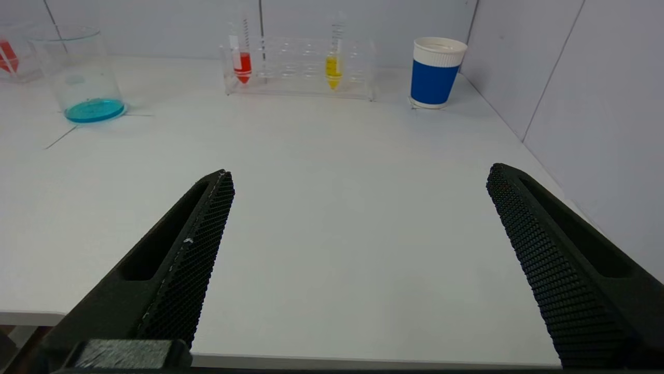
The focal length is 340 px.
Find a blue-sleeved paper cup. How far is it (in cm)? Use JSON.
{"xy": [439, 52], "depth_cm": 46.6}
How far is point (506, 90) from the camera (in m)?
0.50
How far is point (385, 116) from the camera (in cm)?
49.5
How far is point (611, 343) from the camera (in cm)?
6.8
